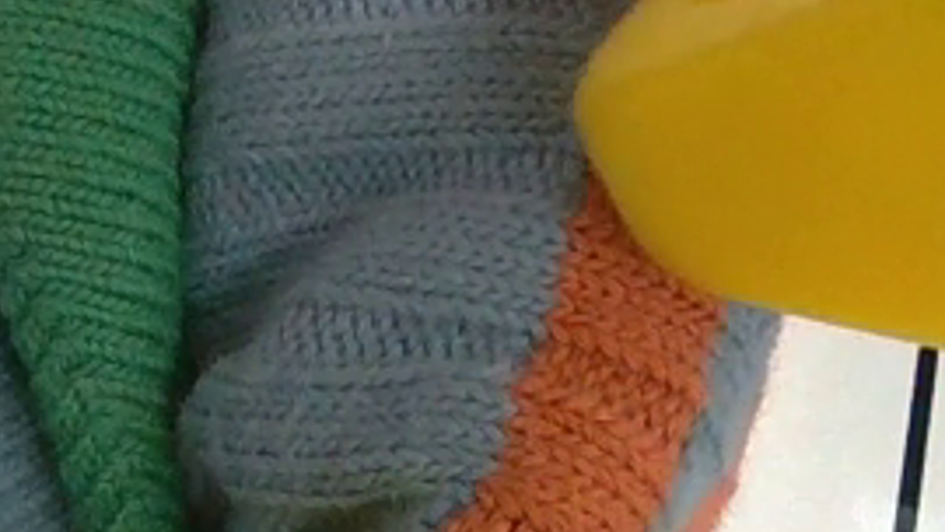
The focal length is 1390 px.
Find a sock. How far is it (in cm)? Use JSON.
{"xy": [463, 386], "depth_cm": 7.9}
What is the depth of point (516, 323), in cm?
8.0
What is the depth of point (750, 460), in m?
0.152
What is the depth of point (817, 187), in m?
0.070
